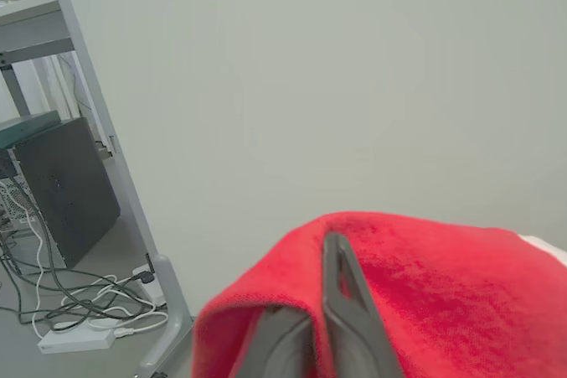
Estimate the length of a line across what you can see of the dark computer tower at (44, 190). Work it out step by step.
Physical size ≈ 46.7 cm
Edges: (24, 139), (74, 265)
Size in pixels = √((74 − 24)² + (265 − 139)²) = 136 px
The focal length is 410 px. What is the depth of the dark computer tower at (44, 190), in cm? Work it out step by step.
Distance from the camera = focal length × physical size / size in pixels = 410 × 46.7 / 136 = 140.8 cm
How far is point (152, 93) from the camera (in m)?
0.723
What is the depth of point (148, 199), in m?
0.829
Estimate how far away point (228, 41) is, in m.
0.654
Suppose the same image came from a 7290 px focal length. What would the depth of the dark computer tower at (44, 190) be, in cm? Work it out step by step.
Distance from the camera = focal length × physical size / size in pixels = 7290 × 46.7 / 136 = 2503.3 cm
